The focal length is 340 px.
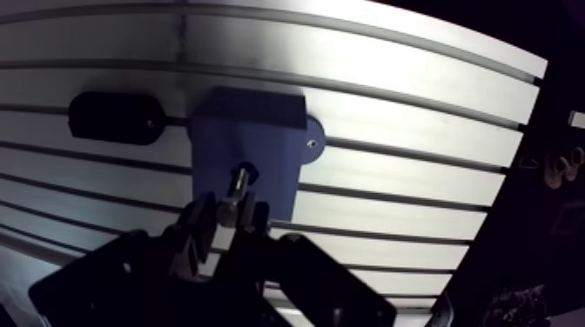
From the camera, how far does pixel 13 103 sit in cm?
27.1

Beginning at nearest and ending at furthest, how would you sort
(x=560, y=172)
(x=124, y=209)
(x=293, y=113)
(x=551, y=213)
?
1. (x=293, y=113)
2. (x=124, y=209)
3. (x=560, y=172)
4. (x=551, y=213)

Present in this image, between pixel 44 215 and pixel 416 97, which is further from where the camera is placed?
pixel 44 215

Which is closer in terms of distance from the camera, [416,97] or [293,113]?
[293,113]

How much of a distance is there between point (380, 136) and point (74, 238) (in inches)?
15.32

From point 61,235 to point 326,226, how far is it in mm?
346

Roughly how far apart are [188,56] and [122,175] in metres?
0.146

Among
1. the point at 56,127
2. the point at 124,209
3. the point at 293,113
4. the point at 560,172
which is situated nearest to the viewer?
the point at 293,113

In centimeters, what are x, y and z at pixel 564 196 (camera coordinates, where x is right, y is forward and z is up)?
(162.1, 146.3, -14.4)

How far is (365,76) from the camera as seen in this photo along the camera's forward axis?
256 millimetres

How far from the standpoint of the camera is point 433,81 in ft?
0.835

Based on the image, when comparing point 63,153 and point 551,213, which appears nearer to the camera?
point 63,153

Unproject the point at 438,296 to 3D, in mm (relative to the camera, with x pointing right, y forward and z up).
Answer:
(205, 404, -170)

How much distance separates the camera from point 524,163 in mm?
1360

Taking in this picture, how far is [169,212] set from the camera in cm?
33.7

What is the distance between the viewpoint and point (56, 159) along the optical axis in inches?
12.01

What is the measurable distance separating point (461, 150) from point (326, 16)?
17.5 cm

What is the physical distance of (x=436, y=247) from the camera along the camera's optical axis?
0.350m

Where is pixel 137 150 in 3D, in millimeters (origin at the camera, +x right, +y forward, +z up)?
(-146, 297, 22)

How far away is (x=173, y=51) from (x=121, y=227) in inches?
8.52

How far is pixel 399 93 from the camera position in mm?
269

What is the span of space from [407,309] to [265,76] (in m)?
0.353

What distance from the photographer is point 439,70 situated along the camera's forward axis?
0.817 ft
